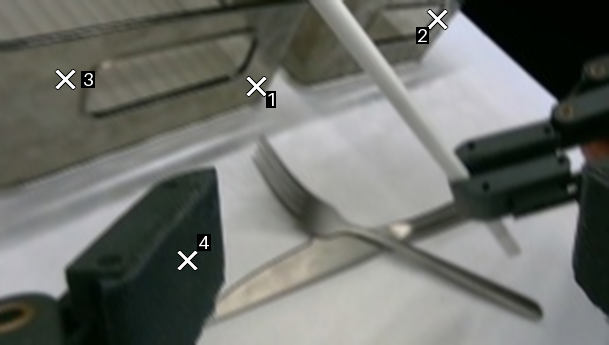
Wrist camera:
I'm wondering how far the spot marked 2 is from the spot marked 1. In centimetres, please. 16.4
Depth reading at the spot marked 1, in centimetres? 27.6
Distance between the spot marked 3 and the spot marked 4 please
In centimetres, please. 12.2
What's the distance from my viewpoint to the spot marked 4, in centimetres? 8.4
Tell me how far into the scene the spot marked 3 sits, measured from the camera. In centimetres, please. 17.9
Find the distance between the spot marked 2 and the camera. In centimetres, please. 35.9
